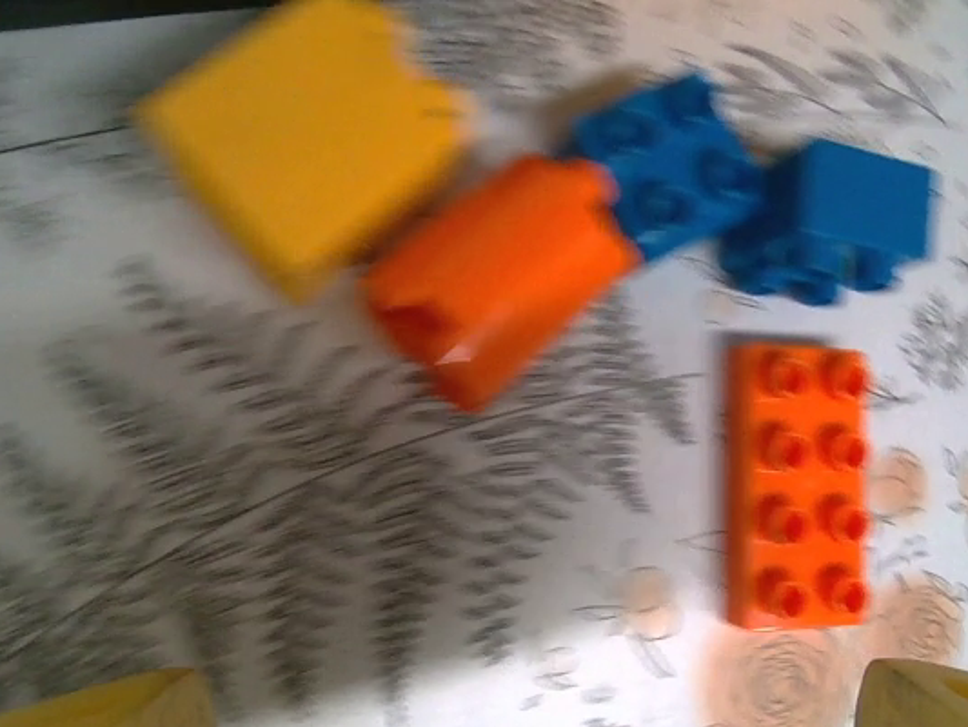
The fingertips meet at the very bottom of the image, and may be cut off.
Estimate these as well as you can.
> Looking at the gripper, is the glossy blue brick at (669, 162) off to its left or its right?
Right, that's it.
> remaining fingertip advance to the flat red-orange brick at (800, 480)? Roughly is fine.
The flat red-orange brick at (800, 480): 7 cm.
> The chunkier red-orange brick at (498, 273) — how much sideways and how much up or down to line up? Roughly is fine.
Move 1 cm to the left and 4 cm up to align with the chunkier red-orange brick at (498, 273).
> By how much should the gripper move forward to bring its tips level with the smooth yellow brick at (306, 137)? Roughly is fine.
Looks like 5 cm.
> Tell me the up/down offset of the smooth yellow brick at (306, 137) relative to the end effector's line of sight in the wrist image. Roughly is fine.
A correction of 7 cm up.
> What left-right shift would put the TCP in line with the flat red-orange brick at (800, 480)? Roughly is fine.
Just about 6 cm to the right.
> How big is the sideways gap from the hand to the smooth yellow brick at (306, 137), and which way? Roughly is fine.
4 cm to the left, approximately.
